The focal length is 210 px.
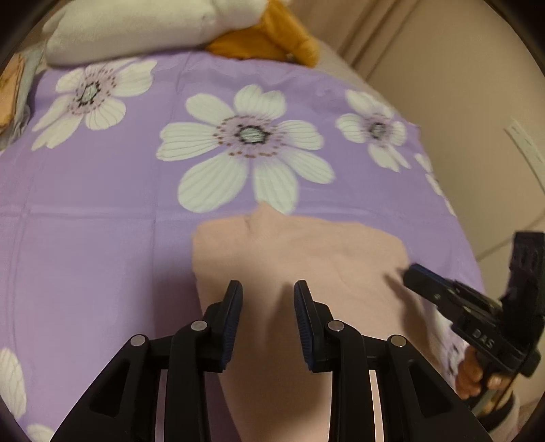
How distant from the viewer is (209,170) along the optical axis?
20.7cm

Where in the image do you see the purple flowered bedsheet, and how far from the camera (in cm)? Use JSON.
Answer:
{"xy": [102, 238], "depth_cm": 13.4}

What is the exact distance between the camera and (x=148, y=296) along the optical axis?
130 mm

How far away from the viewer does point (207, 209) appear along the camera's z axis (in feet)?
0.604

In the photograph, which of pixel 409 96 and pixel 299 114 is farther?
pixel 409 96

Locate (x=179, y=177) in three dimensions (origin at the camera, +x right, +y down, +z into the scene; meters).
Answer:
(-0.092, -0.056, 0.190)

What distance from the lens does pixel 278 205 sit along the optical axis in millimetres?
213

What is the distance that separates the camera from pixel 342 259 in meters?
0.163

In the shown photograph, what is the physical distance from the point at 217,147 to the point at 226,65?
0.181 meters

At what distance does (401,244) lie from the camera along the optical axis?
19.7 cm

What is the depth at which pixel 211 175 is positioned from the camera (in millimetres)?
204

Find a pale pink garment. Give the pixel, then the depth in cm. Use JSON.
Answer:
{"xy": [300, 258], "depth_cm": 14.9}

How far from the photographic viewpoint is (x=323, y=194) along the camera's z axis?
0.810ft

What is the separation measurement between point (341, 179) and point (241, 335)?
0.244 m

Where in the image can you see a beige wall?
(459,85)

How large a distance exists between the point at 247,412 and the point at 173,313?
0.277ft

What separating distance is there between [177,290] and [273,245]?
0.257 feet

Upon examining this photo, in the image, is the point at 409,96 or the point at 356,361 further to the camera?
the point at 409,96

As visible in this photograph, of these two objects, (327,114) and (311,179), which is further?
(327,114)

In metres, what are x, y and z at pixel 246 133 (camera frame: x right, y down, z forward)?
(-0.034, -0.136, 0.259)
